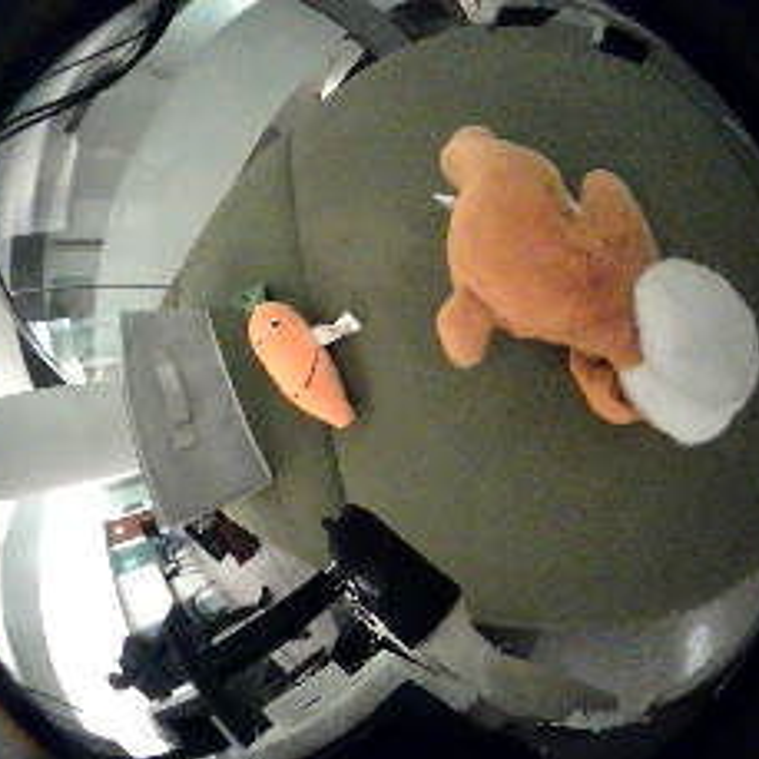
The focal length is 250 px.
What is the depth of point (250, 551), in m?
1.141
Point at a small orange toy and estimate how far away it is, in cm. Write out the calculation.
Position in the image: (286, 346)
Edge pixels: (279, 388), (330, 337)
Size in the image = √((330 - 279)² + (388 - 337)²) = 72 px
Physical size ≈ 7.0 cm
Depth = focal length × physical size / size in the image = 250 × 7.0 / 72 = 24.3 cm
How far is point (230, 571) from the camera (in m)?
2.362
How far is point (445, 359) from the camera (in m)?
0.192
